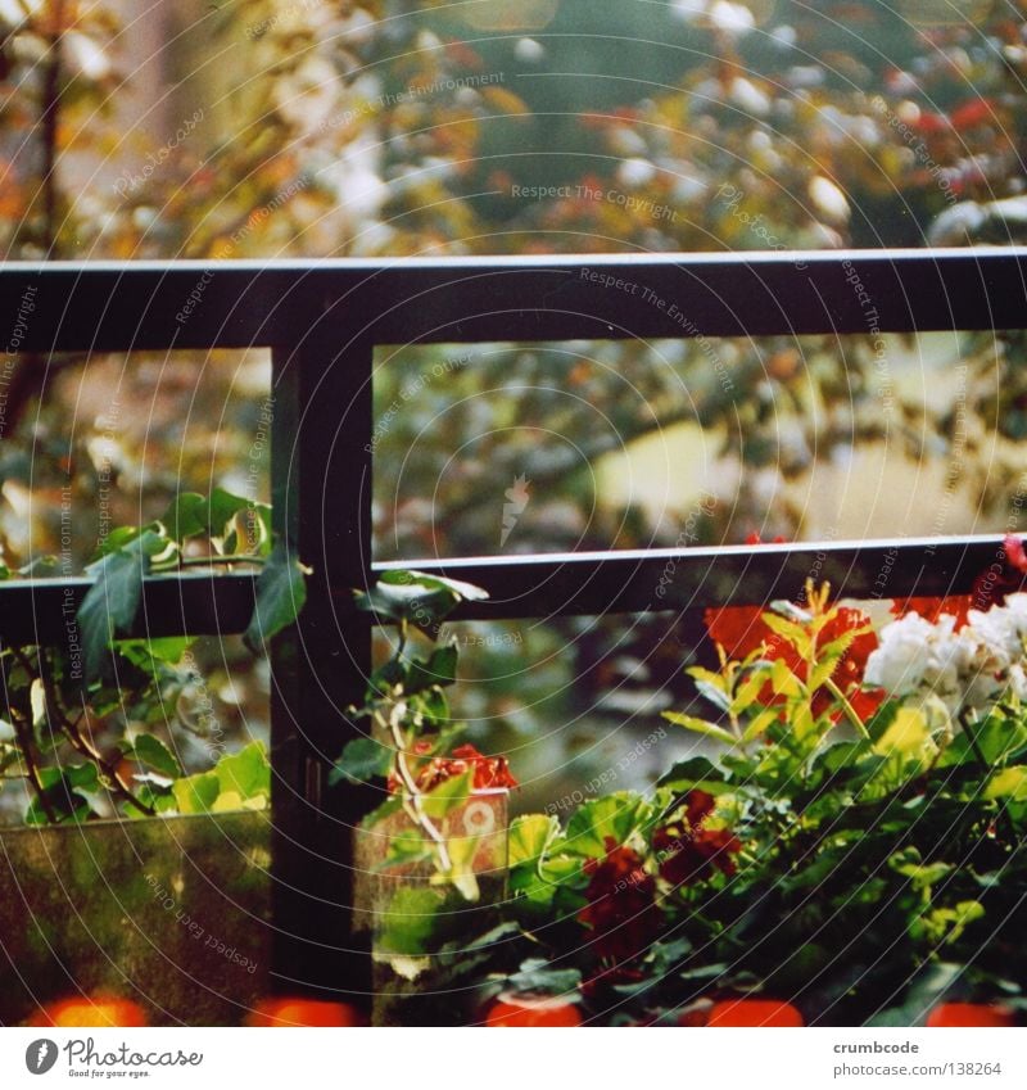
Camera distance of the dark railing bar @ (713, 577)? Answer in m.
approx. 1.137m
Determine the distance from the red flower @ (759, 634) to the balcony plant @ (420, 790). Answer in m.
approx. 0.210m
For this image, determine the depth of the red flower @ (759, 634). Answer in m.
approx. 1.130m
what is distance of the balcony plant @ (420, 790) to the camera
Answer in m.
approx. 1.119m
